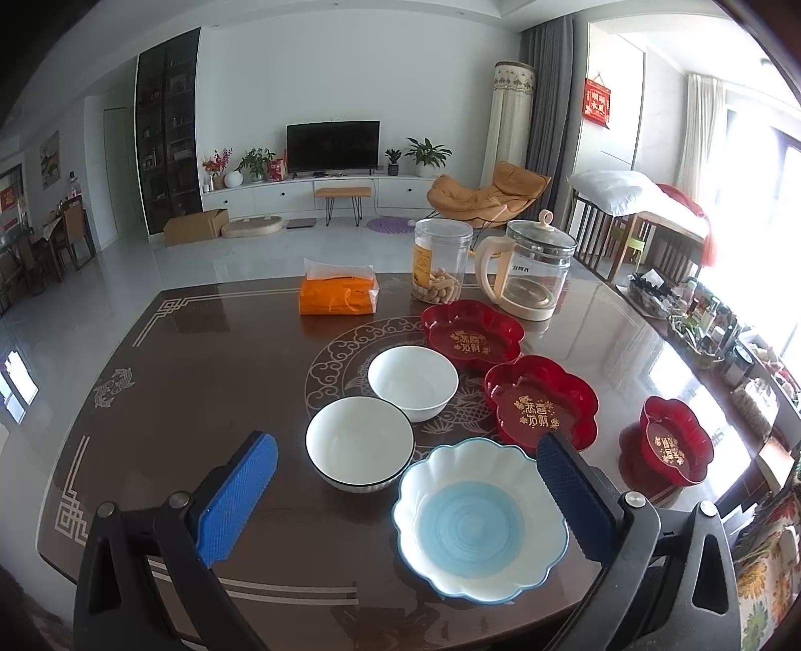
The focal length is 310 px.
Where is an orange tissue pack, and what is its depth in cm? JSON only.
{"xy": [338, 295], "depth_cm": 55.3}
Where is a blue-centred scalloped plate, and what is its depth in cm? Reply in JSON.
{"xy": [480, 521], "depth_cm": 28.2}
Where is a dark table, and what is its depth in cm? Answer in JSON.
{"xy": [190, 401], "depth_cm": 37.9}
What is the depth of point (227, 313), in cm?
56.0
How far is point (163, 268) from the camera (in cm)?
187.1
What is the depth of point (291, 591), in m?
0.21
